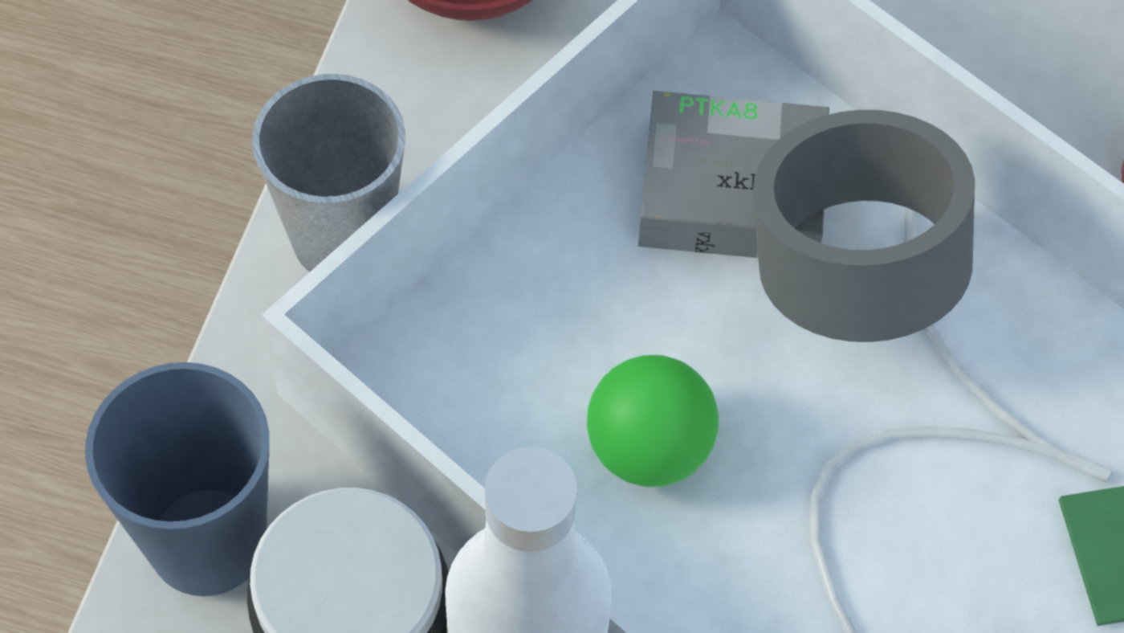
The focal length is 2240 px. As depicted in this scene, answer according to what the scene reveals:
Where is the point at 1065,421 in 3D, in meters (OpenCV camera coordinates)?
(0.224, 0.047, 0.998)

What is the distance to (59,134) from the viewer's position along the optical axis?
5.953 feet

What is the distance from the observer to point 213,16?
6.144 ft

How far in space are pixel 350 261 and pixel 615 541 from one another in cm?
16.5

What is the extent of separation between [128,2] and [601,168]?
927 mm

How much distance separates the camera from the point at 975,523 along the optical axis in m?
0.974

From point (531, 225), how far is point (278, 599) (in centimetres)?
26.9

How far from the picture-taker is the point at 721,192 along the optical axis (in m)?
1.018

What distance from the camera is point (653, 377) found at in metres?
0.942

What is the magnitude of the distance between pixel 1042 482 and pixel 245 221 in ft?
3.058

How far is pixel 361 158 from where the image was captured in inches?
40.05

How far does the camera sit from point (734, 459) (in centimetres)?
98.6

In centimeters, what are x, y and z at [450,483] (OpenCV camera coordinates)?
(-4.5, 6.7, 90.4)

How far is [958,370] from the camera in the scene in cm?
100.4

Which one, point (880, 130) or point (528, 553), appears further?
point (880, 130)

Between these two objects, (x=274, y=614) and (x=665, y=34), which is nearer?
(x=274, y=614)

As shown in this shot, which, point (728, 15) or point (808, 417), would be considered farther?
point (728, 15)
